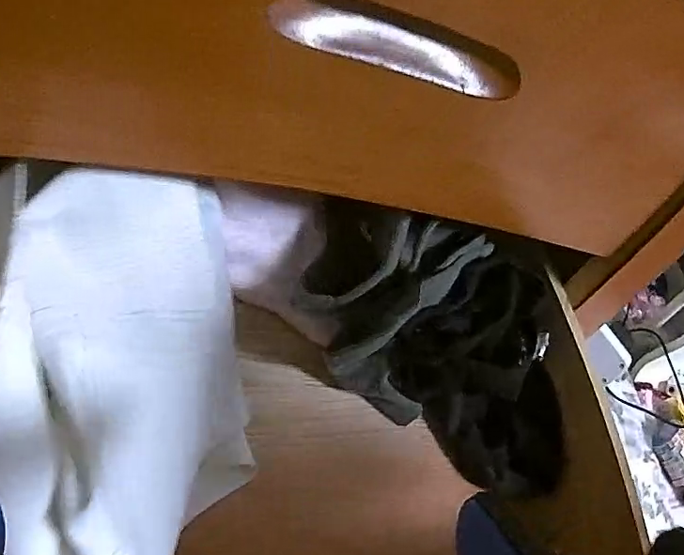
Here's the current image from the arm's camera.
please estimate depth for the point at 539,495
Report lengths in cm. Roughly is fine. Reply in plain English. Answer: About 31 centimetres from the camera.
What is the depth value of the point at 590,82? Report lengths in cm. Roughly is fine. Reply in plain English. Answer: Close to 21 centimetres.
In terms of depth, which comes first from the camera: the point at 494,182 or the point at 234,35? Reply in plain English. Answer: The point at 234,35 is closer.
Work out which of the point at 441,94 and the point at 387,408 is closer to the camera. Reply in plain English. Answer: Closer: the point at 441,94
